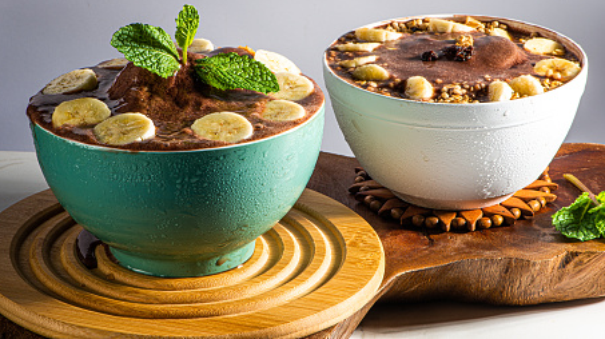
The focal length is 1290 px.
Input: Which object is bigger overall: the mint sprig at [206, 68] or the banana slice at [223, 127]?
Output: The mint sprig comes out bigger.
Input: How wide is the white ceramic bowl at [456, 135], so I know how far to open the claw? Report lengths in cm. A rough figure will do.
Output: 13 centimeters
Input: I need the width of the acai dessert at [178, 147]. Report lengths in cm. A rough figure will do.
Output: Just about 14 centimeters.
